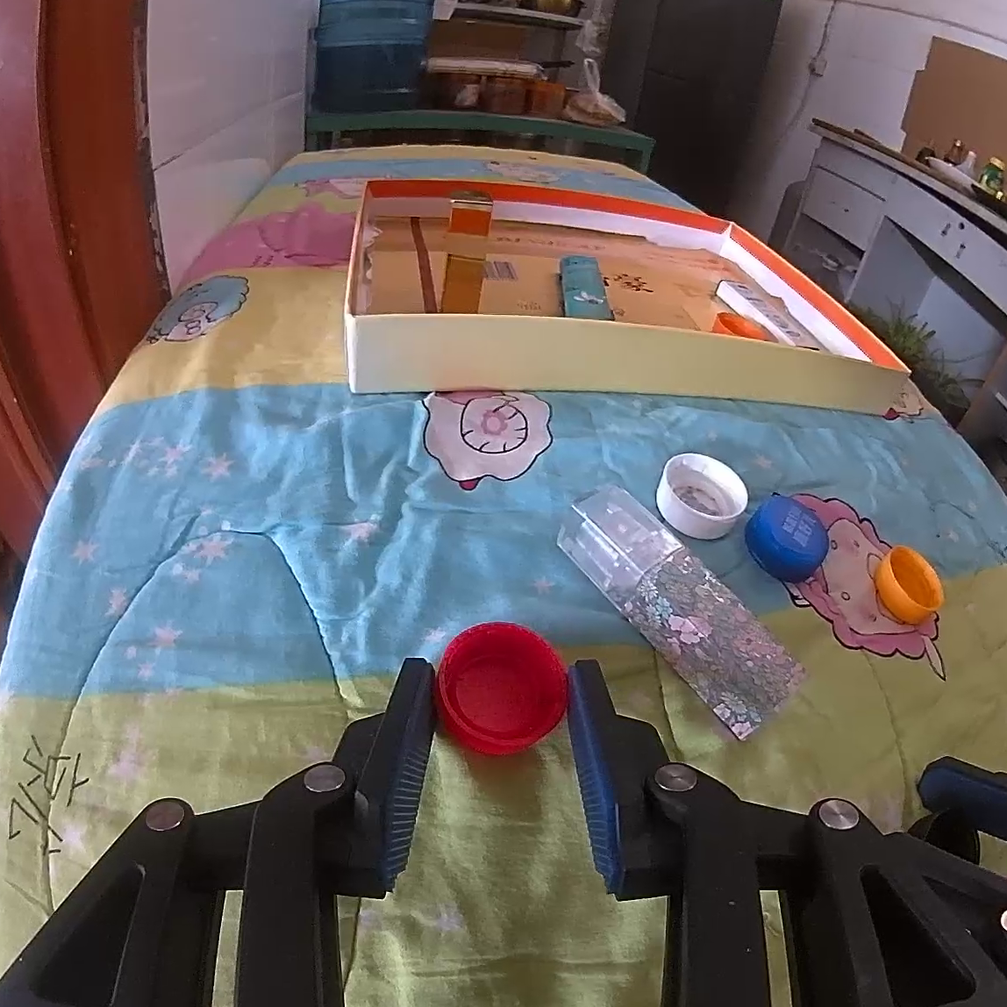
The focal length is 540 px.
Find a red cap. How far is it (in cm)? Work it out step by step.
Position in the image: (503, 706)
Endpoints: (499, 622), (505, 755)
Apparent size = sqrt((505 - 499)^2 + (755 - 622)^2) = 133 px
True size: about 3.1 cm
Depth = focal length * true size / apparent size = 540 * 3.1 / 133 = 12.6 cm
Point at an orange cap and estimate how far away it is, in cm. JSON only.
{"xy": [908, 582], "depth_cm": 16.9}
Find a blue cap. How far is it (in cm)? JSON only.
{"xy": [785, 538], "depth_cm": 16.3}
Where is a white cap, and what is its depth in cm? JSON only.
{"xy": [702, 494], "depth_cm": 18.0}
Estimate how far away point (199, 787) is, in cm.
10.0
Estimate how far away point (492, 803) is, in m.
0.111
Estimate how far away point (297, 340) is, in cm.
22.1
